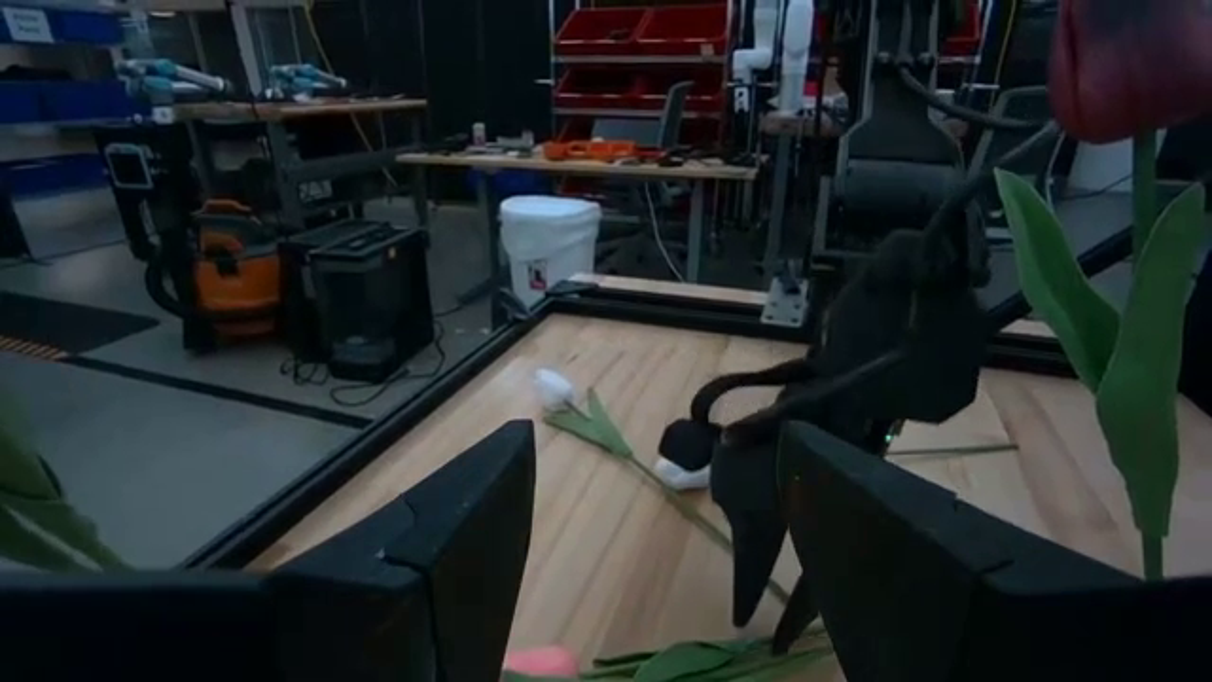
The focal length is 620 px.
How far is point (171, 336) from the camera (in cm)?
277.9
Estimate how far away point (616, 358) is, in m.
0.721
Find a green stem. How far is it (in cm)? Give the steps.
Position in the image: (1146, 141)
Opposite edges: (1144, 133), (1144, 243)
Span in pixels = 243 - 133 = 110 px
Real span ~ 2.8 cm
Distance = focal length * real span / span in pixels = 620 * 2.8 / 110 = 15.8 cm
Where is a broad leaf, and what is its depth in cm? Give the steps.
Position in the image: (1067, 302)
Opposite edges: (998, 191), (1107, 361)
Span in pixels = sqrt((1107 - 998)**2 + (361 - 191)**2) = 202 px
Real span ~ 6.0 cm
Distance = focal length * real span / span in pixels = 620 * 6.0 / 202 = 18.4 cm
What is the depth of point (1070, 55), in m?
0.157
